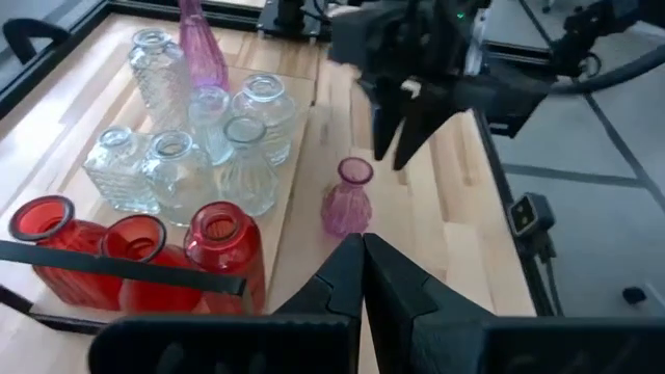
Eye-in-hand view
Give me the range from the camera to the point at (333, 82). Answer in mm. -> Roughly 622 mm.
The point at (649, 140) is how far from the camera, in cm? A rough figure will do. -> Roughly 211 cm.
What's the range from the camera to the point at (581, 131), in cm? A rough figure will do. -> Roughly 208 cm.
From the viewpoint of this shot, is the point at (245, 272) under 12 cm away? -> Nope.
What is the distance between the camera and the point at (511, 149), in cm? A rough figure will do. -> Roughly 189 cm.
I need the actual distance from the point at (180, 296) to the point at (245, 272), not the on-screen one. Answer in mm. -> Roughly 74 mm.
